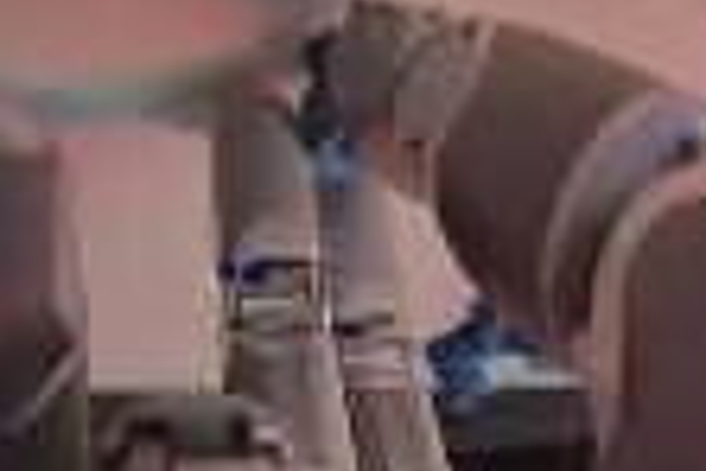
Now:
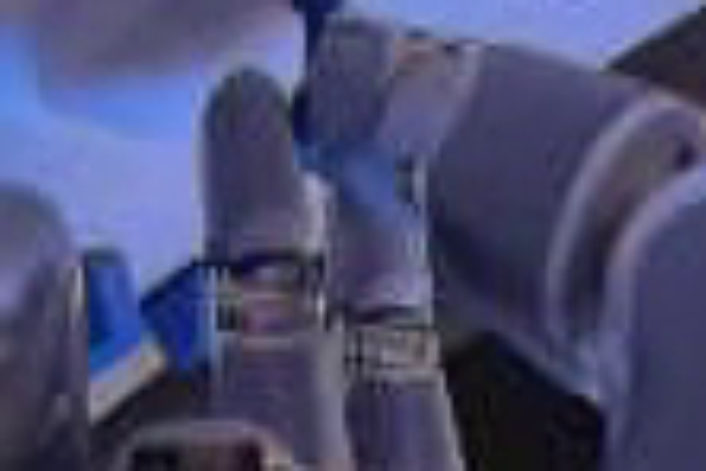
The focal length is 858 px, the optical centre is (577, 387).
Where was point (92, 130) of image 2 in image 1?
out of view
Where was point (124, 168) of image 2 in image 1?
out of view
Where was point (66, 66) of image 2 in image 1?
out of view
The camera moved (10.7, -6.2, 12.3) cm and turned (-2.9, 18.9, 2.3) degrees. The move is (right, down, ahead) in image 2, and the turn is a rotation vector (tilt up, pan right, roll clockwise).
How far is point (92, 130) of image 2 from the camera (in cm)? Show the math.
In image 1: out of view, so can't triangulate
Depth ≈ 13.2 cm
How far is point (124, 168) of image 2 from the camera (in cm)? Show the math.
In image 1: out of view, so can't triangulate
Depth ≈ 14.9 cm
